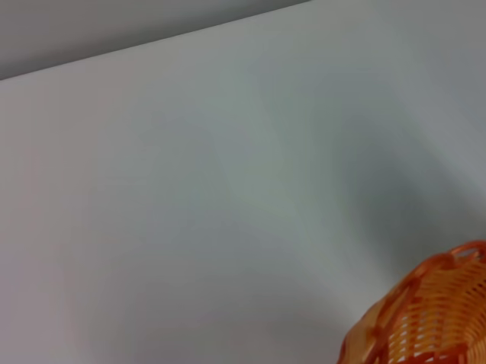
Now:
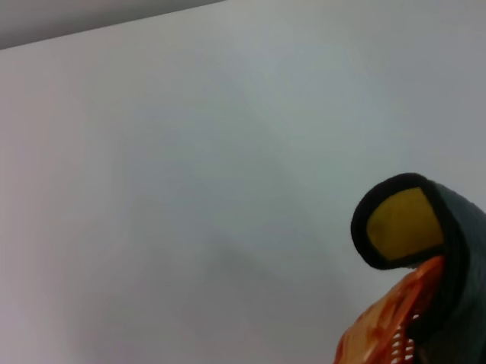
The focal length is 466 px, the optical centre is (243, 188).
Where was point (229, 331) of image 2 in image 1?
[256, 325]
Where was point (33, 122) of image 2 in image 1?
[79, 134]
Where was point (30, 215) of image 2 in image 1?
[77, 217]
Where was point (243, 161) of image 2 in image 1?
[269, 167]
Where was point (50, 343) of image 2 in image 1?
[95, 333]
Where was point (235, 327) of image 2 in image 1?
[262, 321]
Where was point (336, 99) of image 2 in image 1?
[357, 107]
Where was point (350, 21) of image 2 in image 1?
[372, 32]
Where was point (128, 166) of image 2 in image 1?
[164, 172]
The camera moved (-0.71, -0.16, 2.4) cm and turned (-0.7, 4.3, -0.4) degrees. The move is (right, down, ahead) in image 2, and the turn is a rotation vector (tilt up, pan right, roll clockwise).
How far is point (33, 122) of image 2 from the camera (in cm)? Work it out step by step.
Same point in image 1: (79, 134)
Lens distortion: small
Corrected for the turn = (79, 134) rotated by (0.7, -4.3, 0.4) degrees = (39, 125)
Shift in x = 39 - 33 = 6 px, too small to triangulate
Estimated depth ≈ 32.8 cm
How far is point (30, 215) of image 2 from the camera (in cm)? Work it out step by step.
Same point in image 1: (77, 217)
Lens distortion: small
Corrected for the turn = (77, 217) rotated by (0.7, -4.3, 0.4) degrees = (36, 211)
Shift in x = 36 - 30 = 6 px, too small to triangulate
Estimated depth ≈ 31.2 cm
